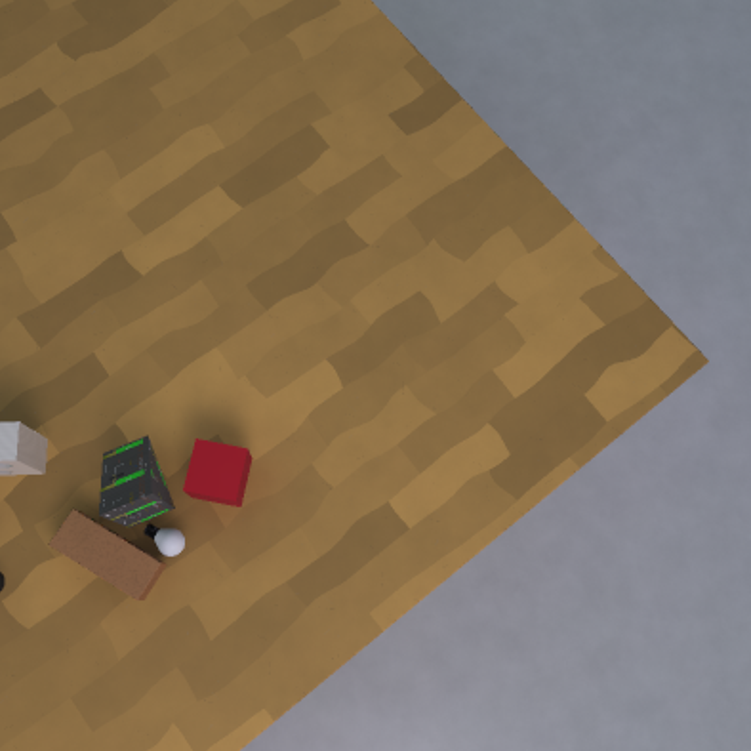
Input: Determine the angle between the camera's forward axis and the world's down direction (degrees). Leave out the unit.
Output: 17
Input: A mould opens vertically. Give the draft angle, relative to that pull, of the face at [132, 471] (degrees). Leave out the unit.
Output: 36
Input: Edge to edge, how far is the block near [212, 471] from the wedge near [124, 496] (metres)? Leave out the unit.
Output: 0.02
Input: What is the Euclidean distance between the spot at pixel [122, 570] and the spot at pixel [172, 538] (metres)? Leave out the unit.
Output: 0.06
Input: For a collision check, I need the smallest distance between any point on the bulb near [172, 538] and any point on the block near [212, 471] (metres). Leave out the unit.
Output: 0.04
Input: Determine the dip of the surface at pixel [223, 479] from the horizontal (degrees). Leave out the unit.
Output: 0
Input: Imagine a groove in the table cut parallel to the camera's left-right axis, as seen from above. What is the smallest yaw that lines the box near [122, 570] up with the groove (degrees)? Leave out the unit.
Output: 29
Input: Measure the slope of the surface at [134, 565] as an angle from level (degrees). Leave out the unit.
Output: 0
